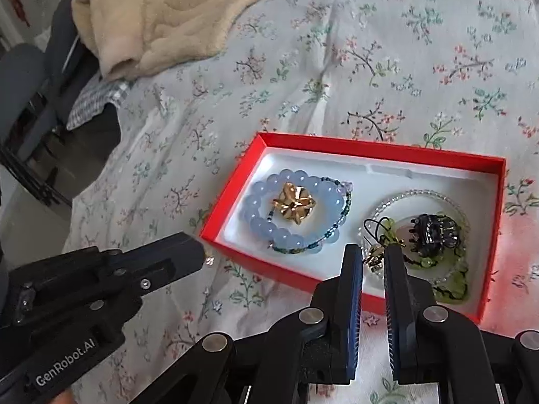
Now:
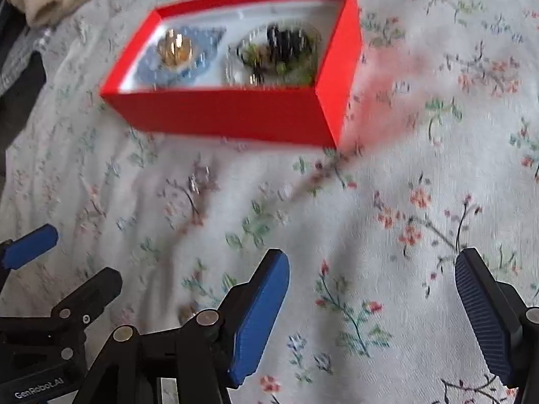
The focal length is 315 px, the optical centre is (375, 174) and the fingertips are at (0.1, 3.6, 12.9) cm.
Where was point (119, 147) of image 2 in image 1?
[218, 280]
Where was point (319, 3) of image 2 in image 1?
[465, 176]
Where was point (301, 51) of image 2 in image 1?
[452, 247]
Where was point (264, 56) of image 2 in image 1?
[408, 243]
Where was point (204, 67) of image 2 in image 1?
[332, 236]
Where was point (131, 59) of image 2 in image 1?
[235, 196]
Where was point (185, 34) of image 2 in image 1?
[302, 182]
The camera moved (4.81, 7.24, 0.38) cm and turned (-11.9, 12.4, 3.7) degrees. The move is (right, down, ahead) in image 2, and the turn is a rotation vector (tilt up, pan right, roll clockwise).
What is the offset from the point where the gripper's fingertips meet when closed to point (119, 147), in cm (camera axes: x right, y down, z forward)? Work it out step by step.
In image 1: (218, 280)
Lens distortion: too large to triangulate
Depth ≈ 19.9 cm
Right of the camera ≈ -21.5 cm
Down from the camera ≈ -2.2 cm
Offset = (right, down, depth) - fingertips = (-21.5, -2.2, 19.9) - (0.1, 3.6, 12.9) = (-21.6, -5.8, 7.0) cm
Would closing now pinch that exact spot? no
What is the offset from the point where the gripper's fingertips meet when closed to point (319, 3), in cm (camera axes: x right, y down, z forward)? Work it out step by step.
In image 1: (465, 176)
Lens distortion: too large to triangulate
Depth ≈ 18.3 cm
Right of the camera ≈ -3.7 cm
Down from the camera ≈ -11.2 cm
Offset = (right, down, depth) - fingertips = (-3.7, -11.2, 18.3) - (0.1, 3.6, 12.9) = (-3.8, -14.8, 5.4) cm
Would closing now pinch that exact spot? no
